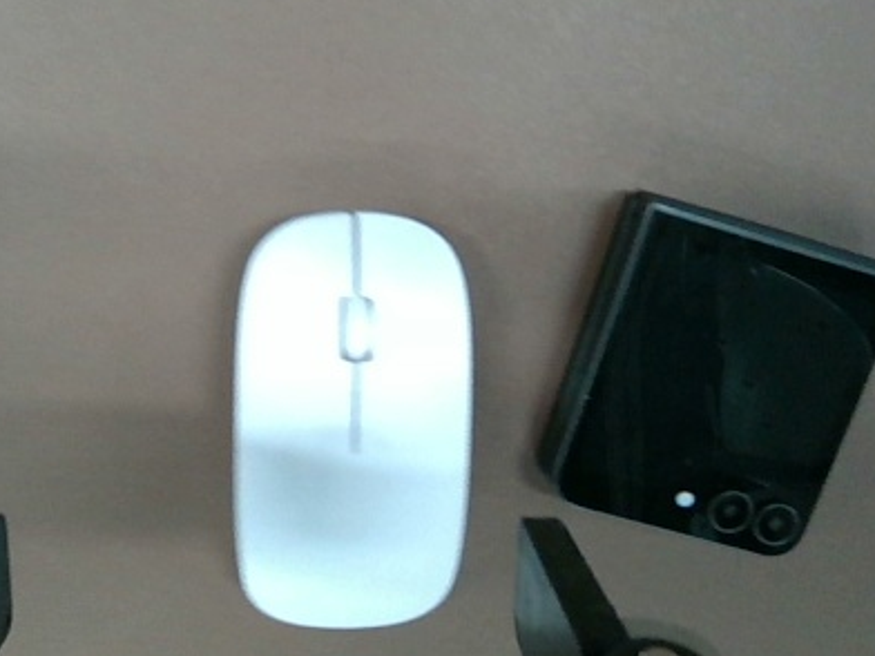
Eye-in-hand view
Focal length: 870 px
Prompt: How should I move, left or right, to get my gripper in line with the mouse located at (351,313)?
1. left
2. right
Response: 2. right

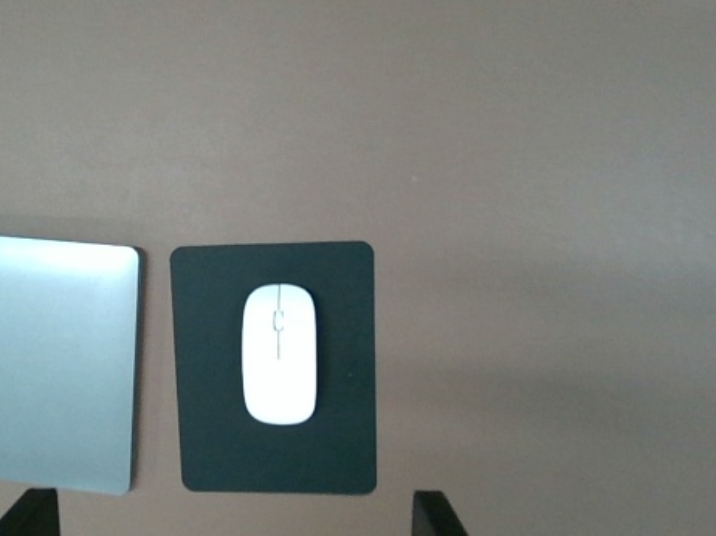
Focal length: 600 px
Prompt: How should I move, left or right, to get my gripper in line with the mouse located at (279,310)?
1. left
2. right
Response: 2. right

